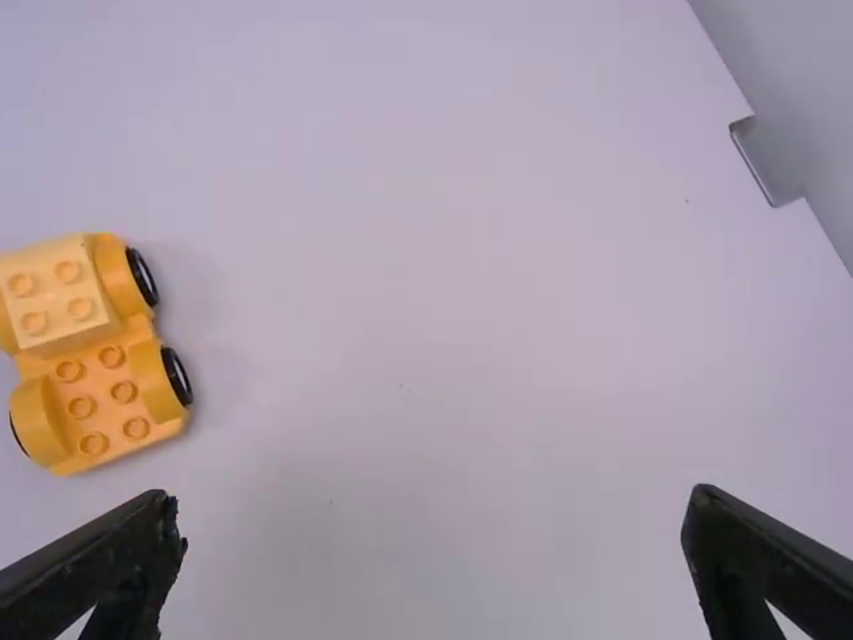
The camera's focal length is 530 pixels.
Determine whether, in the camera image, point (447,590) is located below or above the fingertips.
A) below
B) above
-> A
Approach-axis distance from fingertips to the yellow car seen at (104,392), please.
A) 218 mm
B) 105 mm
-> B
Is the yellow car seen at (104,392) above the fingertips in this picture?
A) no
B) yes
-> B
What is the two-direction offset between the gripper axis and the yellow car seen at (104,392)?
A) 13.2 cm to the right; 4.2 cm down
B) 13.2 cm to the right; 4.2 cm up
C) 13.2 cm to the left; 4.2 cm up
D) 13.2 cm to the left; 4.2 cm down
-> D
